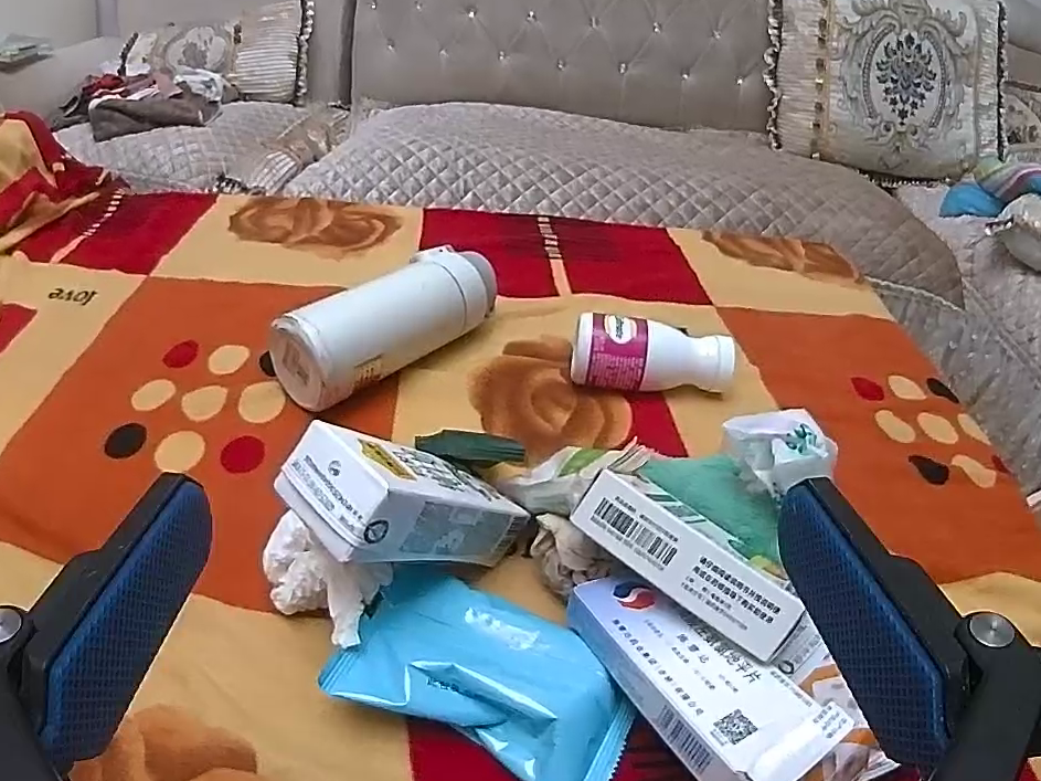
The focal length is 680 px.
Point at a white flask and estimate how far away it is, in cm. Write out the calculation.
Pixel: (367, 331)
Opposite edges: (366, 283), (404, 367)
Size in pixels = √((404 - 366)² + (367 - 283)²) = 92 px
Real size ≈ 6.1 cm
Depth = focal length · real size / size in pixels = 680 · 6.1 / 92 = 45.1 cm
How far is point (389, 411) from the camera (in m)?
0.430
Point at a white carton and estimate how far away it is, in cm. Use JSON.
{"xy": [379, 502], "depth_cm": 22.8}
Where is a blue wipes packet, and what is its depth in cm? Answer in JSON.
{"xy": [446, 651], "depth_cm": 24.6}
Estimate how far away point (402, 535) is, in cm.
24.4
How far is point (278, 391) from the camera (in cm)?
43.7
